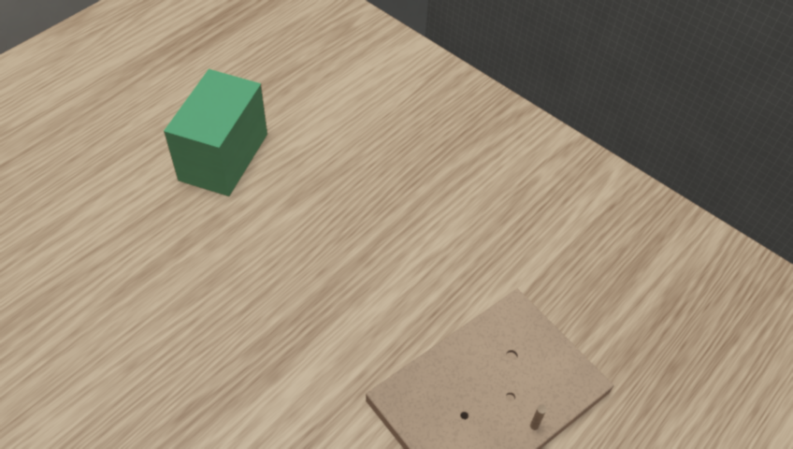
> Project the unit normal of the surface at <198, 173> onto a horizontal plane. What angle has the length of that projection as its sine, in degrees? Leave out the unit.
90
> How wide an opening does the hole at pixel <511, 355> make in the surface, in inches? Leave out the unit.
0.3
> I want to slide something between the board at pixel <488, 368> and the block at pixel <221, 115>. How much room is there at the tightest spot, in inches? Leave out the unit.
6.8
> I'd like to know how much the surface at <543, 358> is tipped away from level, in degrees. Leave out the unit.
0
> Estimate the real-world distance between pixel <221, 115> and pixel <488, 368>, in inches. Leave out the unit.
9.1
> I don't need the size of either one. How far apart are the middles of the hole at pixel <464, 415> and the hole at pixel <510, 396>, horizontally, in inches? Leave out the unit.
1.1
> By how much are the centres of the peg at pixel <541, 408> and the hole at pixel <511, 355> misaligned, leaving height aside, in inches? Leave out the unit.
1.7
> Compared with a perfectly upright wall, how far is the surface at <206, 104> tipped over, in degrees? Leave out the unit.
90
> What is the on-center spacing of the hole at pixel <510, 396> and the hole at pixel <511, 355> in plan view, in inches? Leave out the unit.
1.0
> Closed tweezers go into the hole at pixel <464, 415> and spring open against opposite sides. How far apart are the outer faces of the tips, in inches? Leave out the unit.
0.2
